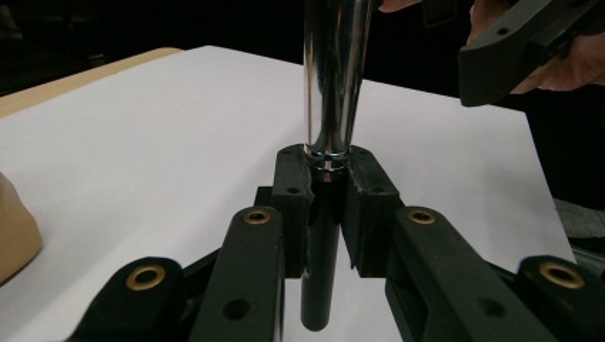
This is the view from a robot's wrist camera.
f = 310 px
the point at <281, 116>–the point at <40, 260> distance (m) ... 0.245
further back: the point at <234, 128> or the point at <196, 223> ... point at <234, 128>
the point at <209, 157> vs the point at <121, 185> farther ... point at <209, 157>
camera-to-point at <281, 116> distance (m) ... 0.354
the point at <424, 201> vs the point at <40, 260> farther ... point at <424, 201>
